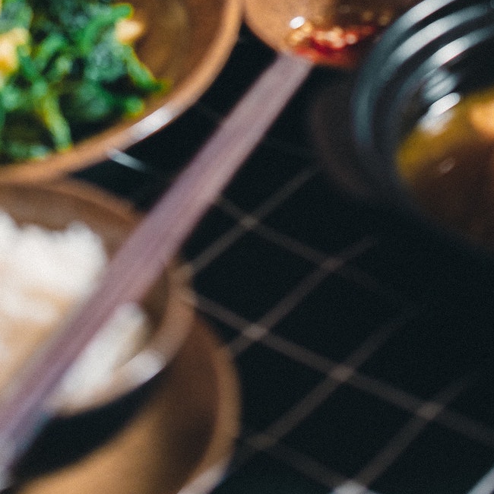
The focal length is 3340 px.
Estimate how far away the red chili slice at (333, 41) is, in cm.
124.0
